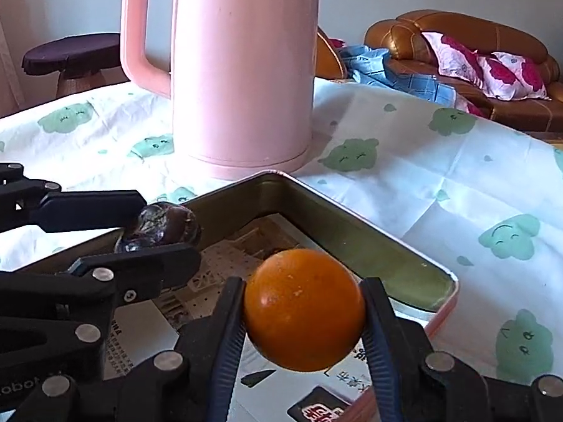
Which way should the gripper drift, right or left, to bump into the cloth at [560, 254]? Right
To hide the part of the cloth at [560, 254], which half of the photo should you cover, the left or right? Right
